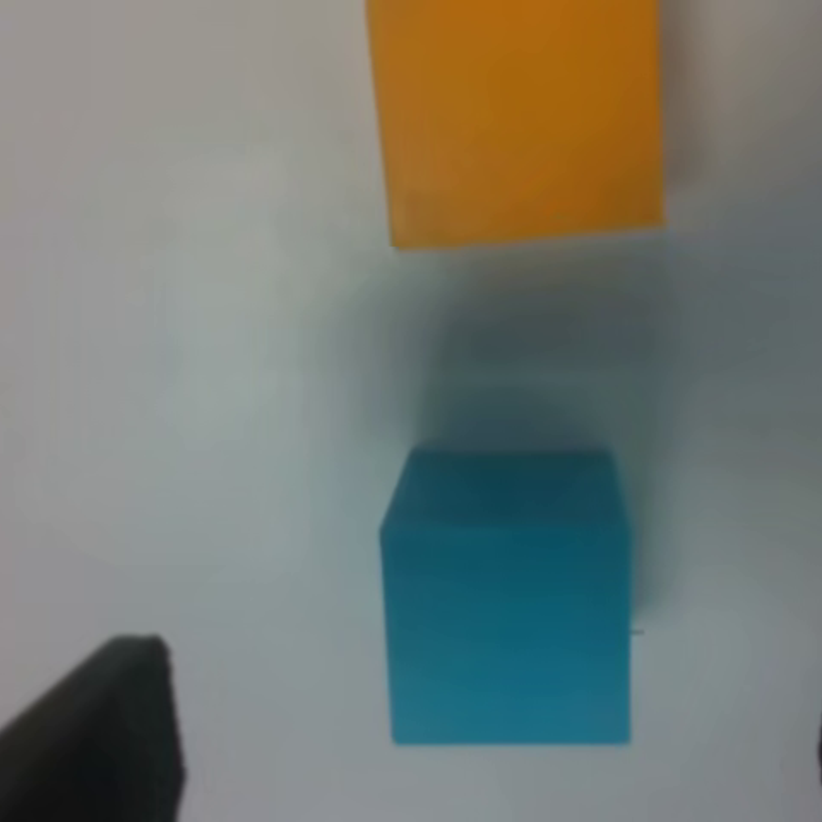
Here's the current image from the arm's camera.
Q: What distance lies between the orange cube at 512,113 and the tips of the gripper, in centimeters?
A: 7.9 centimetres.
Q: What distance lies between the blue cube at 506,593 and the tips of the gripper, in centimeters?
A: 5.1 centimetres.
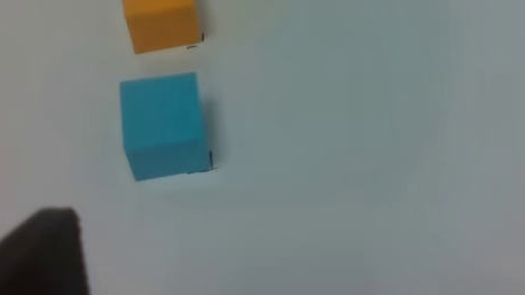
Q: What distance lies between the orange block at 158,1 and the tips of the gripper, in centimeters?
A: 30.0 centimetres.
Q: What distance lies between the blue block at 163,125 and the tips of the gripper, in centimeters?
A: 24.8 centimetres.
